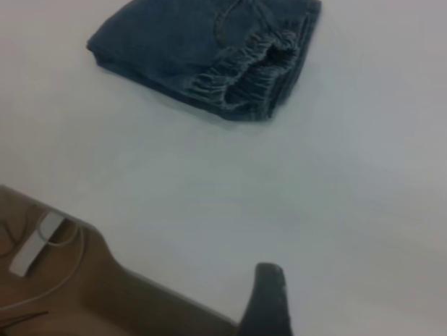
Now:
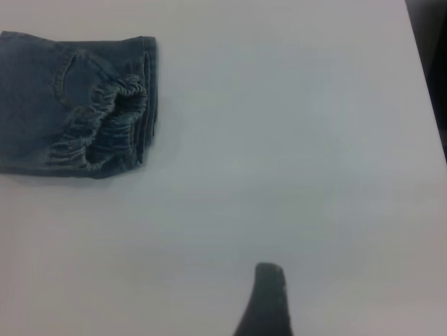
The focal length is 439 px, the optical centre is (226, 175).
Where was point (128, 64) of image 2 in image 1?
[287, 20]
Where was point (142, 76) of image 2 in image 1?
[297, 35]
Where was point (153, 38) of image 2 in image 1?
[320, 2]
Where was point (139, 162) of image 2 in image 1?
[268, 116]
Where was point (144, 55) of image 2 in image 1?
[305, 15]
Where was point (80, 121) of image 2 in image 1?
[230, 60]
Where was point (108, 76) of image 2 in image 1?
[268, 25]
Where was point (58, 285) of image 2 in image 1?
[164, 200]
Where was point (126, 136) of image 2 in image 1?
[265, 88]
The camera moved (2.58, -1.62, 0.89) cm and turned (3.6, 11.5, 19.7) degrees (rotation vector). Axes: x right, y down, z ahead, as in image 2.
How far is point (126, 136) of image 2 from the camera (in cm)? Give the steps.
In image 1: (265, 88)
Lens distortion: small
Corrected for the turn = (265, 88) rotated by (-3.6, -11.5, -19.7) degrees = (151, 122)
Parallax in x = 151 − 126 = 25 px
Pixels from centre = 151 − 226 = -75 px
Depth = (focal length × move right − pixels from centre × move ahead) ÷ parallax = (439 × 2.58 − (-75) × 0.89) ÷ 25 = (1132.62 − (-66.75)) ÷ 25 = 1199.37 ÷ 25 = 48.0 cm
